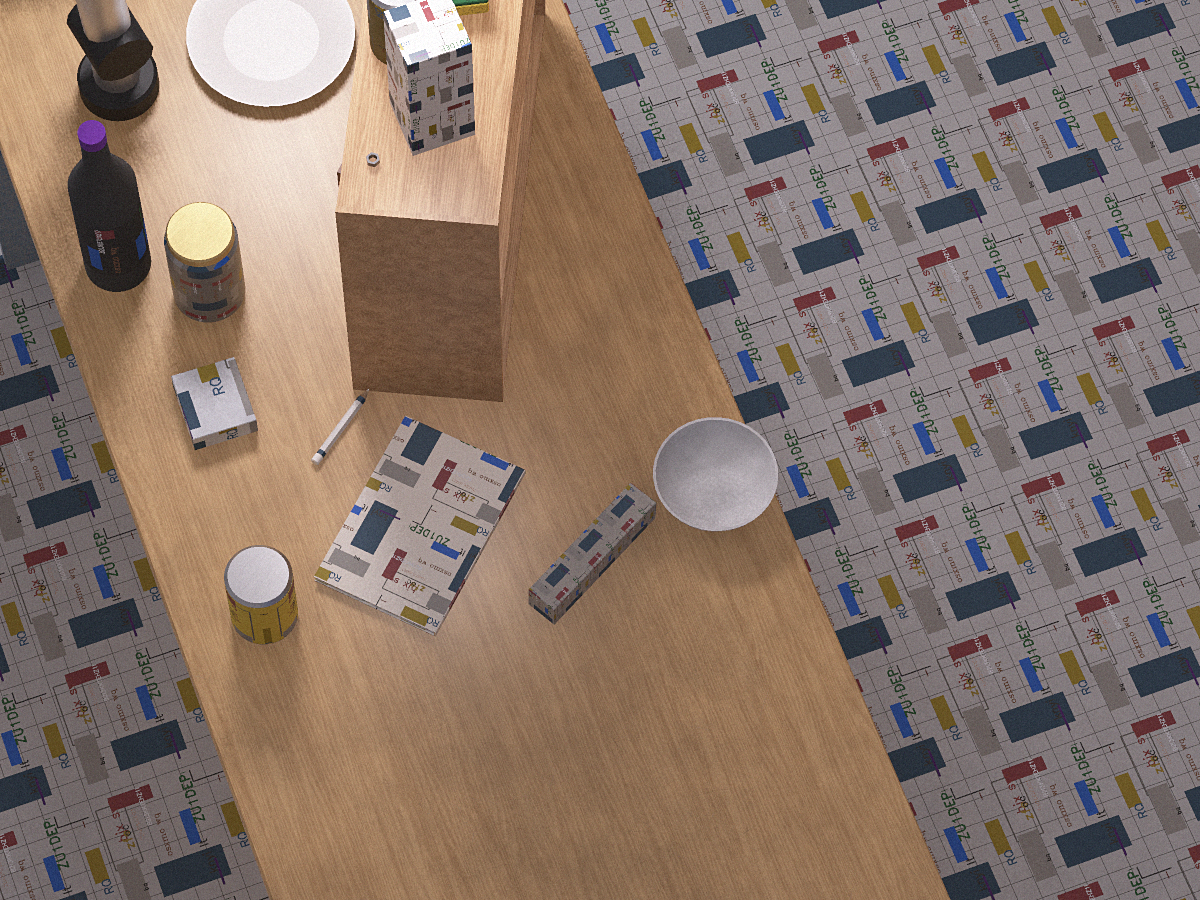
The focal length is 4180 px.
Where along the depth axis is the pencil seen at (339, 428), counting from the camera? 4.68 metres
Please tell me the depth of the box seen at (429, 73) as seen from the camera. 4.22 metres
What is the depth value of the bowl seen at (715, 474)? 4.66 metres
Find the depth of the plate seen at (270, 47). 4.89 metres
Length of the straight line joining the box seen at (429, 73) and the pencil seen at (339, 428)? 0.59 metres
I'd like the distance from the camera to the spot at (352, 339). 4.59 metres
